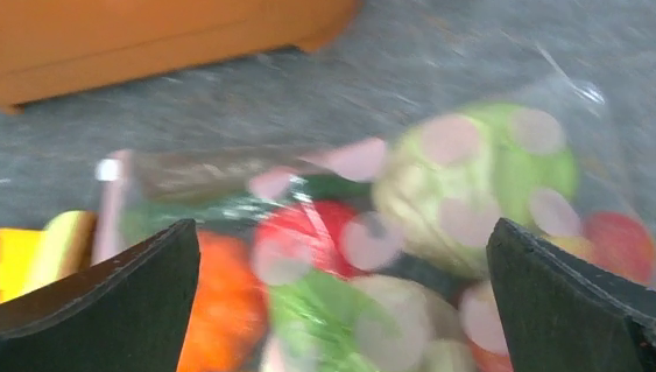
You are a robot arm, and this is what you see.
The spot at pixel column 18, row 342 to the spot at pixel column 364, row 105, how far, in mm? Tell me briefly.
Roughly 304 mm in a straight line.
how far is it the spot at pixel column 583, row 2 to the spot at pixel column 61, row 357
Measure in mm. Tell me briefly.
They're about 388 mm apart.
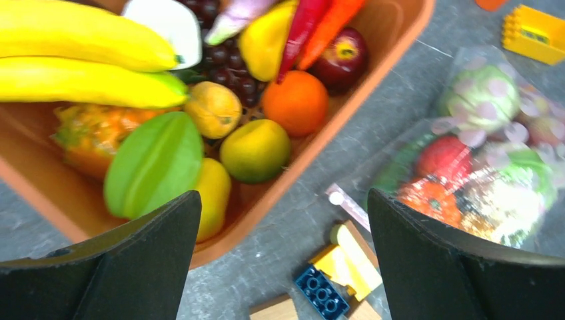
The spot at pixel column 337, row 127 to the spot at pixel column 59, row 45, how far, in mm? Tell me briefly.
Roughly 202 mm in a straight line.
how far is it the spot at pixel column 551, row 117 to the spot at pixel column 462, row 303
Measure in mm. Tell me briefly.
They're about 393 mm apart.
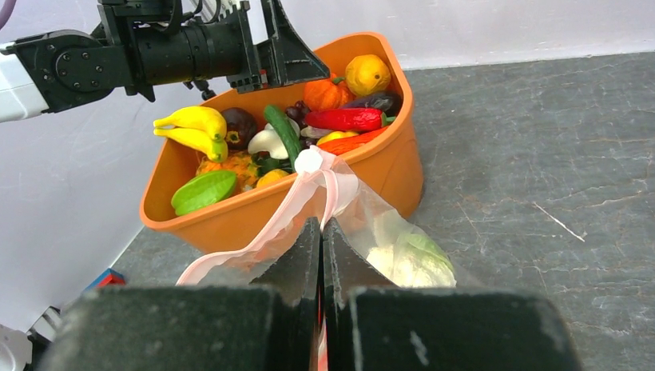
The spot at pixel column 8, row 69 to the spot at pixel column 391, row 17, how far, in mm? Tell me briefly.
Roughly 596 mm in a straight line.
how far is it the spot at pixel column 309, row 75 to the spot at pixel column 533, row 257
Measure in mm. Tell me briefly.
They're about 328 mm apart.
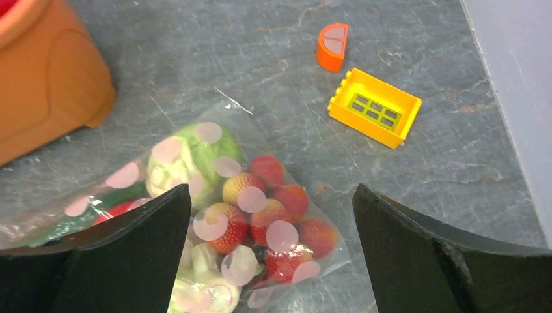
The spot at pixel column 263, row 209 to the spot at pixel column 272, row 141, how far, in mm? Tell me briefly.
Roughly 147 mm in a straight line.
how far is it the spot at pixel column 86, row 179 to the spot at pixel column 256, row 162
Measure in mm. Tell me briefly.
They're about 225 mm apart.
